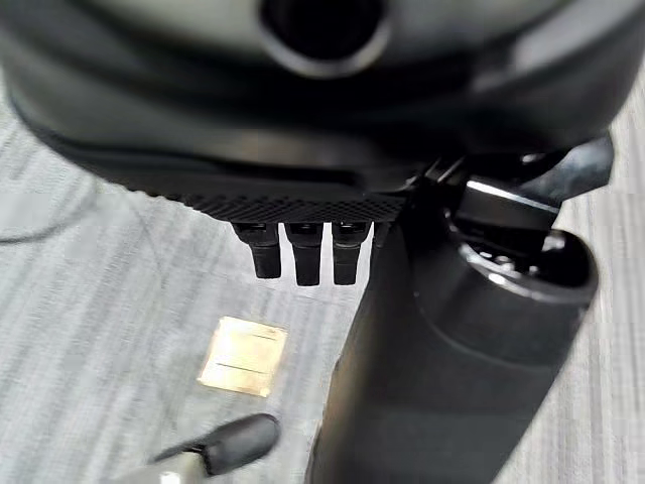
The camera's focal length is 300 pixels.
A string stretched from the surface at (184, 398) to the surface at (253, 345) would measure 5.9 in.
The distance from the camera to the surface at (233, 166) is 2.5 in.
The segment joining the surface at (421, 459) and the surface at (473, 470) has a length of 0.5 in.
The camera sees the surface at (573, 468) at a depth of 23.4 in.
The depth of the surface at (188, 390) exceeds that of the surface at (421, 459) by 19.2 in.
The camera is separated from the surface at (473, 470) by 3.1 in.
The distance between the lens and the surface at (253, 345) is 23.5 in.
